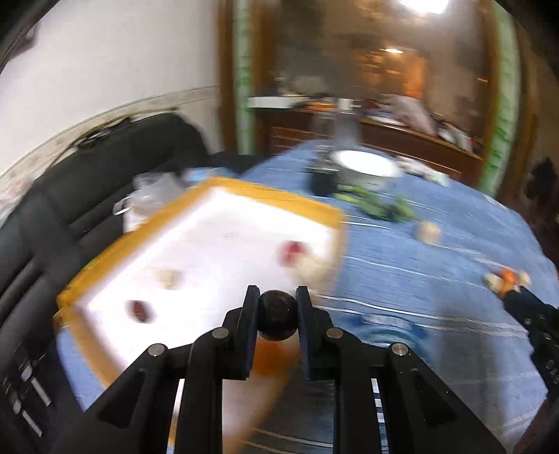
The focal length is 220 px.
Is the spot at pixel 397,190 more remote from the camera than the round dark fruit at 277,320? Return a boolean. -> true
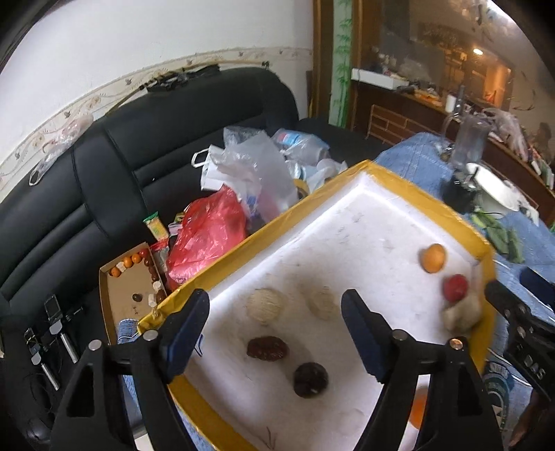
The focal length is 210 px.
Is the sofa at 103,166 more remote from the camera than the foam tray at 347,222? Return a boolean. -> true
